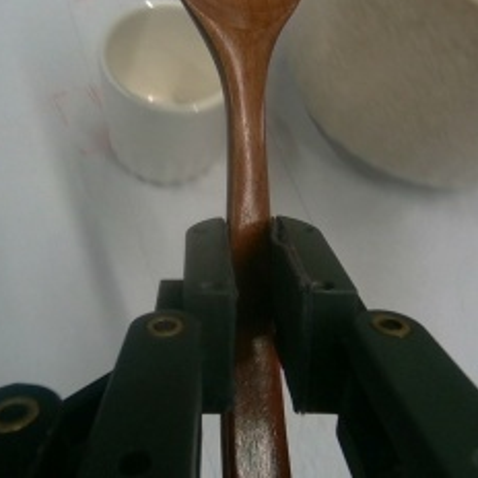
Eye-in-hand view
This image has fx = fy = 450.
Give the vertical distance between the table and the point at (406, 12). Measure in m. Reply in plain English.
Measured up from the table, the point at (406, 12) is at 0.106 meters.
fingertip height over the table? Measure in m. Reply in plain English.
The fingertips are 0.115 meters off the table.
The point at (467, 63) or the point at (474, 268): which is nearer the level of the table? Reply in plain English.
The one that's lower is the point at (474, 268).
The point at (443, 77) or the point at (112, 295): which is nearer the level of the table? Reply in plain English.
The one that's lower is the point at (112, 295).
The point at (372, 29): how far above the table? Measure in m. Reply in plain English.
Relative to the table, the height of the point at (372, 29) is 0.090 meters.
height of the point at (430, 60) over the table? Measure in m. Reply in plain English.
The point at (430, 60) is 0.096 meters above the table.
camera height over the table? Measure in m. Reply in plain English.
The camera is 0.220 meters above the table.
